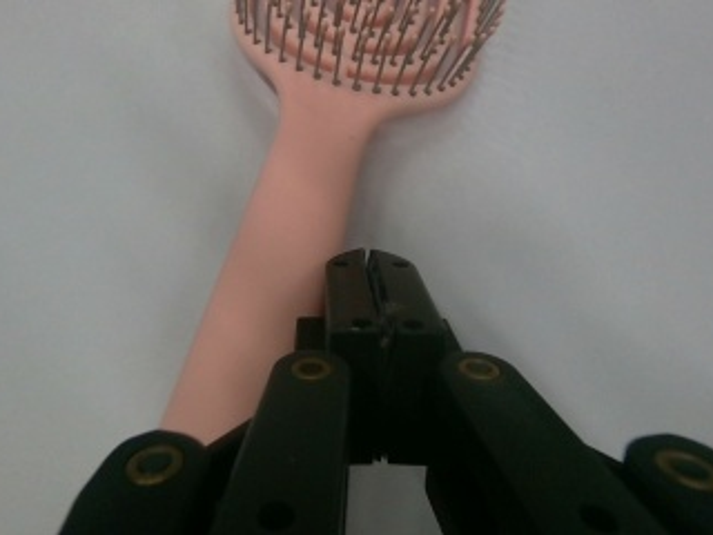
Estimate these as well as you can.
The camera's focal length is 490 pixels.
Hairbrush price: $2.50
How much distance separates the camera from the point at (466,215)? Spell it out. one hundred thirty-five millimetres
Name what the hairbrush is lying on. a plain whitish surface
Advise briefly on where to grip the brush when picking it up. by the smooth handle, avoiding the bristles
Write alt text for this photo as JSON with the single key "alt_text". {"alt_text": "A pink hairbrush on a pale surface, with a black robotic gripper in front of it"}
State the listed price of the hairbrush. $2.50
